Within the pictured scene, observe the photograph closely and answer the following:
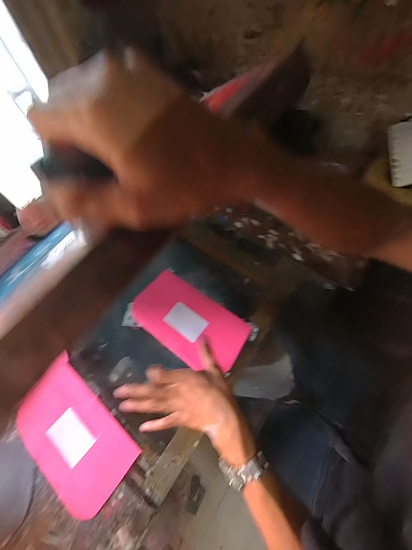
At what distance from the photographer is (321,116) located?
2.122 feet

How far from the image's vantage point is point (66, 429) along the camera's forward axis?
0.43 m

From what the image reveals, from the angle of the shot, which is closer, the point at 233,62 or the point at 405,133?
the point at 405,133

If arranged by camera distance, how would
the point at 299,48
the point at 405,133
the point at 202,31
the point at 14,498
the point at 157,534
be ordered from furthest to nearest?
the point at 157,534 → the point at 202,31 → the point at 299,48 → the point at 405,133 → the point at 14,498

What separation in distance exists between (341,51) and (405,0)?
0.15 meters

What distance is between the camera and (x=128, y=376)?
2.771 feet

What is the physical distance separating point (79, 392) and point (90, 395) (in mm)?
20

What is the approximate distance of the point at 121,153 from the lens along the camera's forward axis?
0.422 ft

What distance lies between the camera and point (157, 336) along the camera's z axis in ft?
1.61

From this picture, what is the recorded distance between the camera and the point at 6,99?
0.56 meters

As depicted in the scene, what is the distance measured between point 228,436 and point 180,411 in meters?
0.08

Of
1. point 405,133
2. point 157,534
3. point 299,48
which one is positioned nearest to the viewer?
point 405,133

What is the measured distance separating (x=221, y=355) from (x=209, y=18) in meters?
0.84

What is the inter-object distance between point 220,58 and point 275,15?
20.6 centimetres

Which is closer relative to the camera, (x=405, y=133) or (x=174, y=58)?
(x=405, y=133)

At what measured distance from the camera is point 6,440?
43.8 centimetres

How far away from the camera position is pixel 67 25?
57.0cm

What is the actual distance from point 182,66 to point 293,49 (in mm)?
382

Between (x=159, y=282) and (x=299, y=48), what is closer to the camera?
(x=159, y=282)

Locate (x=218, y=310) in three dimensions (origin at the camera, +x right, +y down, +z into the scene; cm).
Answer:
(2.6, 7.2, 50.2)

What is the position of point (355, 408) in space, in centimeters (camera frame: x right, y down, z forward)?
(28.1, 24.9, 46.2)

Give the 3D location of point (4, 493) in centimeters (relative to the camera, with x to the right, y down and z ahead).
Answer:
(-32.6, 35.3, 39.8)

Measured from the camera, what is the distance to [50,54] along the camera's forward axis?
600 millimetres
